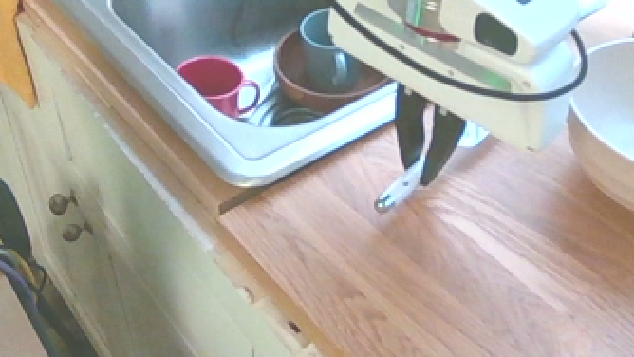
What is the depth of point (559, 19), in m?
0.470
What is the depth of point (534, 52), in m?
0.459
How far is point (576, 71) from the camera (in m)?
0.499
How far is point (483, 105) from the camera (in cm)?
52.5
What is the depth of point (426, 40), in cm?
54.2
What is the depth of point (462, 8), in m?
0.476
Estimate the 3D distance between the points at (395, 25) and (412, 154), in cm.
11.9
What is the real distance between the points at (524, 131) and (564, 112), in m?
0.030
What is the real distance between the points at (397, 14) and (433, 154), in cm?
12.2
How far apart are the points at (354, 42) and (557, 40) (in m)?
0.174
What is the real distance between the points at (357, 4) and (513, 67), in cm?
14.4
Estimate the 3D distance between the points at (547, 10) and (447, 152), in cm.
17.5
